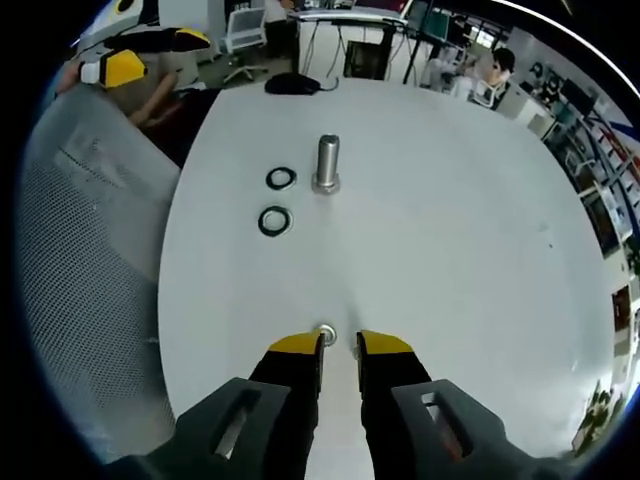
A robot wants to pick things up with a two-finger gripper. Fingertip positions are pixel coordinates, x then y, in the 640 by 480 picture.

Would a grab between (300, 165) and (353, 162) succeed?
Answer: Yes

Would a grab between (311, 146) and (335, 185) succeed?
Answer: Yes

